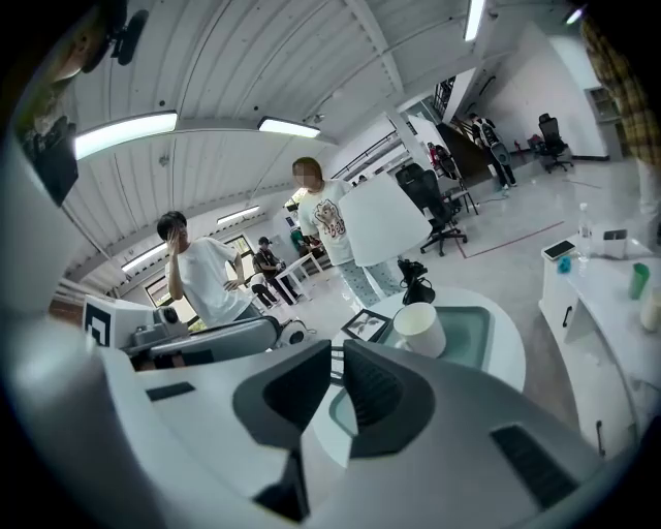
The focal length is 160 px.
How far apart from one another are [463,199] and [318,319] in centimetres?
352.5

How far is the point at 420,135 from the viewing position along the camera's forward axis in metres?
3.58

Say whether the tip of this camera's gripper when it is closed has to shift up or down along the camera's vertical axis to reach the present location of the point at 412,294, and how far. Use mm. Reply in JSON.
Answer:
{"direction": "down", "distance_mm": 39}

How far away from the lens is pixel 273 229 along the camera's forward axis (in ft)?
16.01

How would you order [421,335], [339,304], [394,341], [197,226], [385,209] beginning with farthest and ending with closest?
[197,226] → [339,304] → [394,341] → [385,209] → [421,335]

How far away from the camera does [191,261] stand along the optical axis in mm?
821

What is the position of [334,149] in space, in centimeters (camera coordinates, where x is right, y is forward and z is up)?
(-3.2, 344.0, 289.5)

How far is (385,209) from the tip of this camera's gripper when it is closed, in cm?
27.8

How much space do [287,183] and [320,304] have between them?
3.51 meters

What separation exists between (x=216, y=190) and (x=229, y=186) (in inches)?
11.67

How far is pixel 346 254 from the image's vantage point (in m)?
1.02

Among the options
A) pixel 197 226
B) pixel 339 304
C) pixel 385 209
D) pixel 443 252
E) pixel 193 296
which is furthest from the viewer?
pixel 197 226

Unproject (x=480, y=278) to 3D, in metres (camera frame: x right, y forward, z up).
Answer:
(1.246, 1.047, -0.129)

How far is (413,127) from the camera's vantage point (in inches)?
140.57

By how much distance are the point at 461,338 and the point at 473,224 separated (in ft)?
8.22

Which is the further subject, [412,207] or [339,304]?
[339,304]

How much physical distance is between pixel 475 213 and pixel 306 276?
373.9cm

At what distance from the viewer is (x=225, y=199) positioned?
2877 mm

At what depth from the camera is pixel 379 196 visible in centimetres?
30.3

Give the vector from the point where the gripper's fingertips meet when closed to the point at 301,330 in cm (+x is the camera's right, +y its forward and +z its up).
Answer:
(-37.6, 153.3, -69.2)

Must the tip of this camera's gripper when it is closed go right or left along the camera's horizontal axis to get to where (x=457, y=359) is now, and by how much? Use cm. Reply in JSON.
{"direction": "right", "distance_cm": 23.1}

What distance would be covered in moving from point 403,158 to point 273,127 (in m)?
2.50

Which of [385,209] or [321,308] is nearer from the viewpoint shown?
[385,209]

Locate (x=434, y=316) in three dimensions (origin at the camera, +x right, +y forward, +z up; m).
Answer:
(0.174, 0.240, -0.094)

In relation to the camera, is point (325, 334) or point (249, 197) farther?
point (249, 197)

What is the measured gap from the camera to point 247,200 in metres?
3.33

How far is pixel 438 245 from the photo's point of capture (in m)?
1.98
